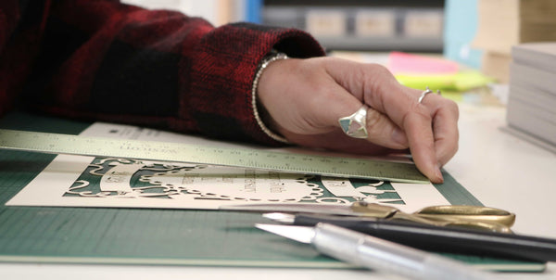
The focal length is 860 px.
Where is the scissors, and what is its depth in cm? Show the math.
Position in the image: (392, 212)
Endpoints: (222, 207), (514, 221)
Size in pixels = √((514 − 222)² + (221 − 207)²) = 292 px
Physical size ≈ 14.0 cm
Depth = focal length × physical size / size in pixels = 860 × 14.0 / 292 = 41.2 cm
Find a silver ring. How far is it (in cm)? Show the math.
Position in the image: (356, 123)
Endpoints: (347, 135), (367, 106)
Size in pixels = √((367 − 347)² + (135 − 106)²) = 35 px
Physical size ≈ 2.1 cm
Depth = focal length × physical size / size in pixels = 860 × 2.1 / 35 = 51.6 cm
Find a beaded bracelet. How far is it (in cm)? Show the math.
Position in the image: (254, 95)
Endpoints: (266, 133), (267, 56)
Size in pixels = √((267 − 266)² + (133 − 56)²) = 77 px
Physical size ≈ 5.0 cm
Depth = focal length × physical size / size in pixels = 860 × 5.0 / 77 = 55.8 cm
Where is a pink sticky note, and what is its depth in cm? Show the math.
Position in the image: (420, 64)
Endpoints: (388, 61), (457, 68)
Size in pixels = √((457 − 388)² + (68 − 61)²) = 69 px
Physical size ≈ 7.6 cm
Depth = focal length × physical size / size in pixels = 860 × 7.6 / 69 = 94.7 cm
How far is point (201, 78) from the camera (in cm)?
56.5
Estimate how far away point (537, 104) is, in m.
0.594
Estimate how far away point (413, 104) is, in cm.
50.3
